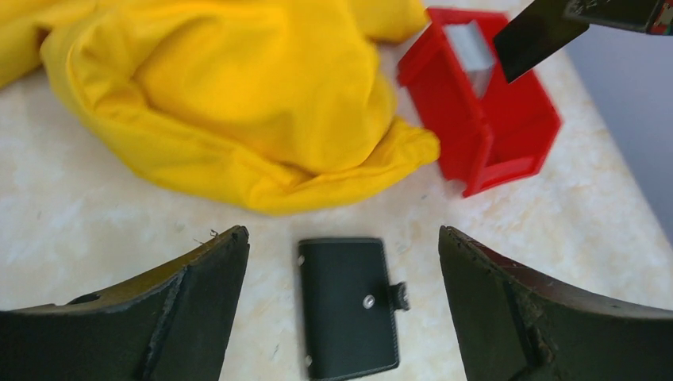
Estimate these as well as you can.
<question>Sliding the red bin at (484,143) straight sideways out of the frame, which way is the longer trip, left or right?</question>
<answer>Left</answer>
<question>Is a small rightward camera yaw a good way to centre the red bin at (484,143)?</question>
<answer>Yes</answer>
